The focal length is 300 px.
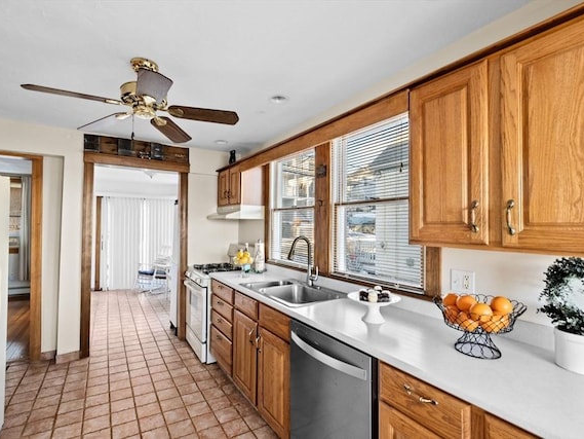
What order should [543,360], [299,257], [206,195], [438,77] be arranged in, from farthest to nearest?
[206,195] → [299,257] → [438,77] → [543,360]

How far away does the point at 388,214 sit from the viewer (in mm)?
2127

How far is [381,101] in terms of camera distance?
1805 millimetres

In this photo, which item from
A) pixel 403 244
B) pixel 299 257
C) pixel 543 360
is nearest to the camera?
pixel 543 360

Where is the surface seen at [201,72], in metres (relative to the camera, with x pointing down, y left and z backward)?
(-0.97, 0.60, -1.97)

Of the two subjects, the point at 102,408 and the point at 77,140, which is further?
the point at 77,140

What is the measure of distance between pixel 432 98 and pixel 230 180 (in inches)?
103

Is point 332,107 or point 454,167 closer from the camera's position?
point 454,167

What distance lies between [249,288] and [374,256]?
3.25ft

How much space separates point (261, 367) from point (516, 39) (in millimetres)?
2246

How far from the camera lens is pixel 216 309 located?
2927 millimetres

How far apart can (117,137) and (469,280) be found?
11.8ft

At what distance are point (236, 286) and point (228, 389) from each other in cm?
92

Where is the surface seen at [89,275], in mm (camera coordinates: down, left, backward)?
(593, 2169, -3157)

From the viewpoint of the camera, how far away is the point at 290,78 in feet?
6.80

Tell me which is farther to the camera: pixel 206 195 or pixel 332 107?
pixel 206 195

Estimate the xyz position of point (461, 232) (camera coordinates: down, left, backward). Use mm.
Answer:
(57, -728, -1325)

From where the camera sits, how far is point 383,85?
6.93 ft

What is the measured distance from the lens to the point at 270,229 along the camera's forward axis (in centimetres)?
349

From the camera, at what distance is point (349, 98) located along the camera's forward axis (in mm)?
2388

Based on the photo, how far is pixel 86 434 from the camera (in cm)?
200

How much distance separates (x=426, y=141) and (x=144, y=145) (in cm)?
318

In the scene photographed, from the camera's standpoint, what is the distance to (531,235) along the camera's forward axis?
3.65 feet
